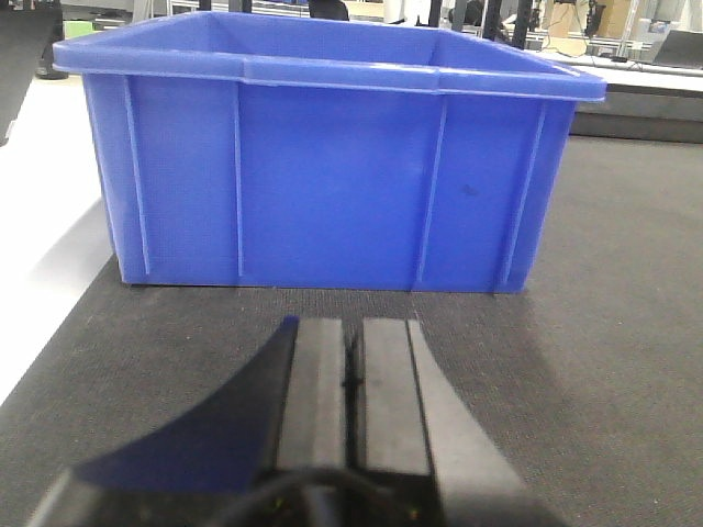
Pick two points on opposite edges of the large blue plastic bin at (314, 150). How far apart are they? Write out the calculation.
Real size ≈ 31.8 cm
Opposite edges: (95, 146), (560, 156)
Apparent size = √((560 − 95)² + (156 − 146)²) = 465 px
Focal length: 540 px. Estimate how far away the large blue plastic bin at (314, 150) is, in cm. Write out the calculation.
Distance from the camera = focal length × real size / apparent size = 540 × 31.8 / 465 = 36.9 cm
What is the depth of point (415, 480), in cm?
7.4
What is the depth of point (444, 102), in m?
0.36
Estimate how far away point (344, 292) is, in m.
0.42
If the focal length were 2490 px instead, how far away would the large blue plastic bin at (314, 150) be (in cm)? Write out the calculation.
Distance from the camera = focal length × real size / apparent size = 2490 × 31.8 / 465 = 170.3 cm
